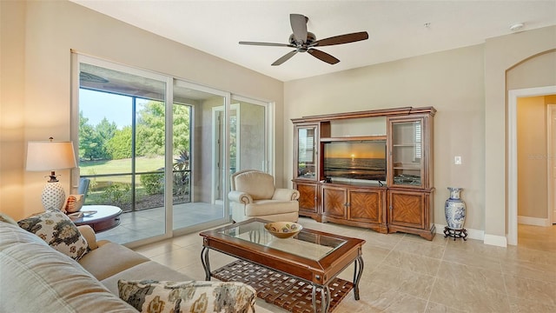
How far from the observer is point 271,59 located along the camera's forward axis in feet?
14.7

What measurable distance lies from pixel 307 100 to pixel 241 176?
2322 millimetres

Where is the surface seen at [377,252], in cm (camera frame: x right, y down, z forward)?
(127, 123, 334)

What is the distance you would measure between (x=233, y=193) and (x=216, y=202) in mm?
659

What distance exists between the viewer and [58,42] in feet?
9.07

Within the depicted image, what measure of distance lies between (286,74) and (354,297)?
14.1ft

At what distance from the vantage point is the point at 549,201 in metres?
4.49

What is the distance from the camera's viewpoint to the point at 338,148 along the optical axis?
4953 mm

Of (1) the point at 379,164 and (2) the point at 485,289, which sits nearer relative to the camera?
(2) the point at 485,289

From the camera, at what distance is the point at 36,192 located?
2.66m

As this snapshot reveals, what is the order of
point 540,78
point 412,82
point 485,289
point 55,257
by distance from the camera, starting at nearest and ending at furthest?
point 55,257
point 485,289
point 540,78
point 412,82

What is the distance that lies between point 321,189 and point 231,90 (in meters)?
2.44

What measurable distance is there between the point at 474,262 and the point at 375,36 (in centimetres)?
308

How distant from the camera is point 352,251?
6.96ft

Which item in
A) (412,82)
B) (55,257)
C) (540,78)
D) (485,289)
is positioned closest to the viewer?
(55,257)

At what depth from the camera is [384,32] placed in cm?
348

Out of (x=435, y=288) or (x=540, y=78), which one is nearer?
(x=435, y=288)

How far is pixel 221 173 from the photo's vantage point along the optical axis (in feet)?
15.5

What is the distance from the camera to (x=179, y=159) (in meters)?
4.06

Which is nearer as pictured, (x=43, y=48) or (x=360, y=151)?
(x=43, y=48)

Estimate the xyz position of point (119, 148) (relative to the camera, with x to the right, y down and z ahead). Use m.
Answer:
(-2.08, -0.11, 3.41)

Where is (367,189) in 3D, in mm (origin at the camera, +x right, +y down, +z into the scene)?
(1473, 539, 4305)

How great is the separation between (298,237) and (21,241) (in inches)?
74.2
